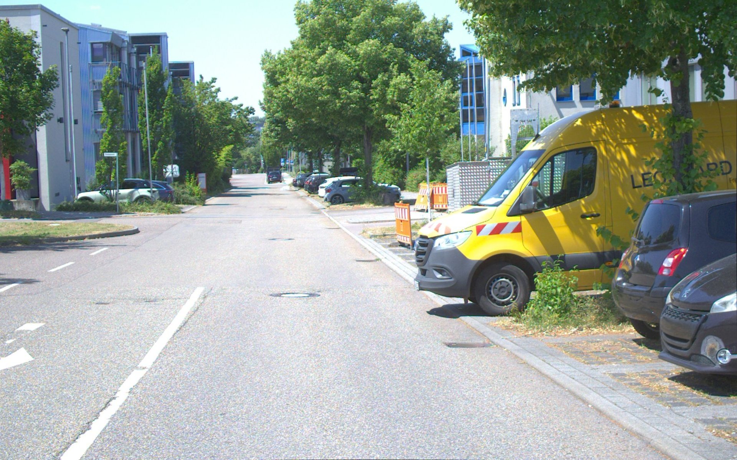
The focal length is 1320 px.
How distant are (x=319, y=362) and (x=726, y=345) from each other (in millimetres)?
4505

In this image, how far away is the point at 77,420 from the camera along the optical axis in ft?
31.5

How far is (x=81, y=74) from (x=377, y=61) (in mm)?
17314

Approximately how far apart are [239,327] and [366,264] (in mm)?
11859

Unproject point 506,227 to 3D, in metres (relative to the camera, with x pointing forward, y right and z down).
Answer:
(16.51, 1.77, 0.03)

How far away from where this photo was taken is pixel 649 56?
1527cm

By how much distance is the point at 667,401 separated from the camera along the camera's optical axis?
9.81 meters

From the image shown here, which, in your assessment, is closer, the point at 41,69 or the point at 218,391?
the point at 218,391

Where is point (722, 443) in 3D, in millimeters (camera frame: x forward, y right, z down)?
(8124, 2202, 1339)

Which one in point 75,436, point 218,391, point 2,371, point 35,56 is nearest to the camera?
point 75,436

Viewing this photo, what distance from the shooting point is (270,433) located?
8.87 meters

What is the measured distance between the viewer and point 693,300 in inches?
406

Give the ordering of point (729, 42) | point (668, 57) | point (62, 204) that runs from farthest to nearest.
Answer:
point (62, 204) → point (668, 57) → point (729, 42)

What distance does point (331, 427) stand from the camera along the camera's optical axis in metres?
9.20

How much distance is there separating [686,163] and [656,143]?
5.53ft

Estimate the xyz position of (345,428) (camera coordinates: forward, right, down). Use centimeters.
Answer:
(917, -14, 141)

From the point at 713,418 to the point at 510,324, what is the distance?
6.68m

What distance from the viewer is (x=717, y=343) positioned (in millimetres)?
9695

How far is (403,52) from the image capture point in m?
63.1

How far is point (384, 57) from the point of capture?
61.9 m

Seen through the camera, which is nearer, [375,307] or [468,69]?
[375,307]

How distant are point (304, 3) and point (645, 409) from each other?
189 feet

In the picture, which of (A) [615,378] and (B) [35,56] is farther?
(B) [35,56]
